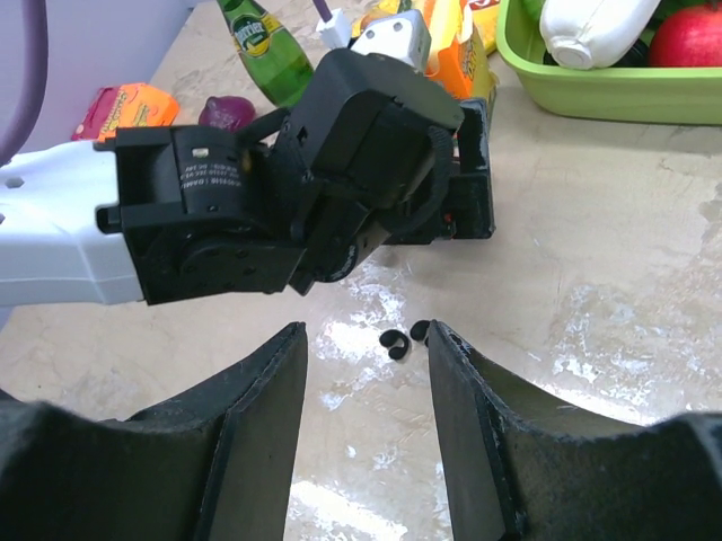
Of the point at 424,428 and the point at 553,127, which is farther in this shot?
the point at 553,127

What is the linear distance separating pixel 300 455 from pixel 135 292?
0.789 feet

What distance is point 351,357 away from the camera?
0.402 meters

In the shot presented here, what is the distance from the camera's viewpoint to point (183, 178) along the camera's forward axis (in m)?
0.191

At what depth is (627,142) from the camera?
380mm

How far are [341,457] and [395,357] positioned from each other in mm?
94

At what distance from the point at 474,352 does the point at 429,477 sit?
263 millimetres

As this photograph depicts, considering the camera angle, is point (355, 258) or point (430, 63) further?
point (430, 63)

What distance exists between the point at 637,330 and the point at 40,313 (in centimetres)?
71.6

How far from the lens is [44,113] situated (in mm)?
663

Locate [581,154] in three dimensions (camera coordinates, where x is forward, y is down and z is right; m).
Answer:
(0.393, -0.109, 0.188)

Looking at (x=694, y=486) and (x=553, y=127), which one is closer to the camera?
(x=694, y=486)

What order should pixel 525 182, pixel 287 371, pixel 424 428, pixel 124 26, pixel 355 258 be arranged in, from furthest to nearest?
pixel 124 26 > pixel 525 182 > pixel 424 428 > pixel 355 258 > pixel 287 371

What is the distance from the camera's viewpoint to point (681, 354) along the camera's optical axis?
1.002 feet

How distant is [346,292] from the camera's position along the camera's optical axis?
43.1cm

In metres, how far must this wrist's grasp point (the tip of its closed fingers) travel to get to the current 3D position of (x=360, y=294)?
0.275

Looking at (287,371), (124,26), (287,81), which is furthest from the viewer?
(124,26)

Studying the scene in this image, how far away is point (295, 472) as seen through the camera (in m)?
0.380

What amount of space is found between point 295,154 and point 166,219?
0.068 m

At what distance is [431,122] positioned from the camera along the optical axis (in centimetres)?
19.8

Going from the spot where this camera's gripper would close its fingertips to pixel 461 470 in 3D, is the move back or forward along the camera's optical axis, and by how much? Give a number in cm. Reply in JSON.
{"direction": "back", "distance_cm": 5.7}

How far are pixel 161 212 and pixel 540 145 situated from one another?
35.0 centimetres

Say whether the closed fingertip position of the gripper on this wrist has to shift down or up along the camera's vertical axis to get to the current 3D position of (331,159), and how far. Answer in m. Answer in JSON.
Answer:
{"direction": "up", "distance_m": 0.072}

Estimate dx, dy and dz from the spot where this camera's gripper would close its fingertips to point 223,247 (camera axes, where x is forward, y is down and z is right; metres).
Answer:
(0.044, -0.031, -0.062)

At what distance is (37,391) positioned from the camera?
0.549m

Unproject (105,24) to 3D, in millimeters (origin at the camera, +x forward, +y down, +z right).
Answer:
(710, -410, -428)

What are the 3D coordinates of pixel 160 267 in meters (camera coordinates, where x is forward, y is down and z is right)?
(0.194, -0.004, -0.092)
